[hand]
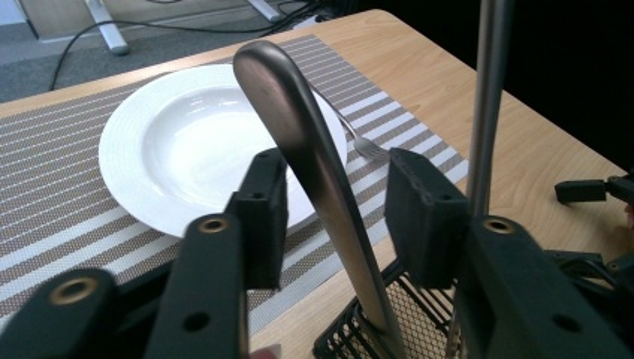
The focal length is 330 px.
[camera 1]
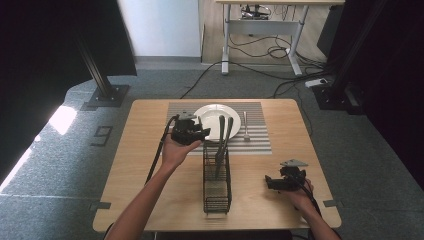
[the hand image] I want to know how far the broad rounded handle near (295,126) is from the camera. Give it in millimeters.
Approx. 74mm.
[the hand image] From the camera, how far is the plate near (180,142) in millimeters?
Approx. 309mm.
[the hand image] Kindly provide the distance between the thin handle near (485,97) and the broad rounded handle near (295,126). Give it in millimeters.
Approx. 71mm.
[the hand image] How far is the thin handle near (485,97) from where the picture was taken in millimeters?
Approx. 108mm.
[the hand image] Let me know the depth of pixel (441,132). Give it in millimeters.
Approx. 391mm.
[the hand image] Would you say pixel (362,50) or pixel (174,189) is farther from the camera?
Pixel (362,50).
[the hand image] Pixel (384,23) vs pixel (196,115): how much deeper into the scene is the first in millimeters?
Approx. 218mm.
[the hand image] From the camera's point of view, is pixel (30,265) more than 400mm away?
Nope.
